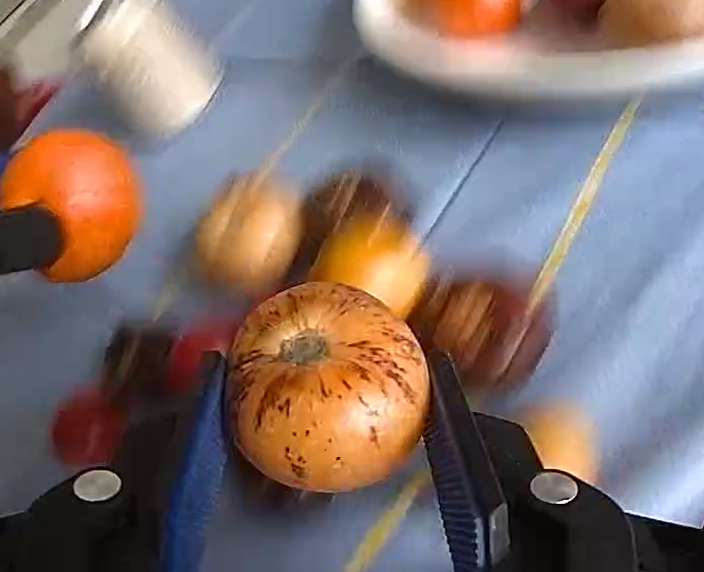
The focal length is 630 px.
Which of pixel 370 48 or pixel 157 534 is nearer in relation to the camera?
pixel 157 534

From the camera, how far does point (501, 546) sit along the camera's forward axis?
76 millimetres

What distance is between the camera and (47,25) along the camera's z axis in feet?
3.99

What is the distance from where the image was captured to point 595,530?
2.80 inches

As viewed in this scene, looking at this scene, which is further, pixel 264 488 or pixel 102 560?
pixel 264 488

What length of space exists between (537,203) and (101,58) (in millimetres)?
256

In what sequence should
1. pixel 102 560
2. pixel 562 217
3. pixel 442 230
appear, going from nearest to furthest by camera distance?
1. pixel 102 560
2. pixel 562 217
3. pixel 442 230

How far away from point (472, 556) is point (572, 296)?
0.12 metres

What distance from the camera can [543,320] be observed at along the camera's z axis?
17.0cm

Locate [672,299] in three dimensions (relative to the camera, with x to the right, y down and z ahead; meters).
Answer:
(0.094, 0.006, 0.167)

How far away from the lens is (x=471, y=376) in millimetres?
171

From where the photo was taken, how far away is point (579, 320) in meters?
0.18

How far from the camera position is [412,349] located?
0.375 ft

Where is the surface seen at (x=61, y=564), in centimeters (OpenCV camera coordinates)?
(-3.4, 3.5, 6.5)

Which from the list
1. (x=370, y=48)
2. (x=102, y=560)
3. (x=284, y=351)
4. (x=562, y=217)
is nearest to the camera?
(x=102, y=560)

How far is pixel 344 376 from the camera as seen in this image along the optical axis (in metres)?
0.10

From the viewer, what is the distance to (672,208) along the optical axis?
0.18 m

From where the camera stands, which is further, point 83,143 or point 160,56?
point 160,56

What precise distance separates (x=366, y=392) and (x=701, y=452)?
0.10 meters

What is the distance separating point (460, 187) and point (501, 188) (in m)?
0.02

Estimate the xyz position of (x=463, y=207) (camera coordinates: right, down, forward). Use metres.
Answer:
(0.041, -0.028, 0.226)

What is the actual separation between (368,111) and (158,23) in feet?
0.47

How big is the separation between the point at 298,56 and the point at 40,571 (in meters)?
0.34
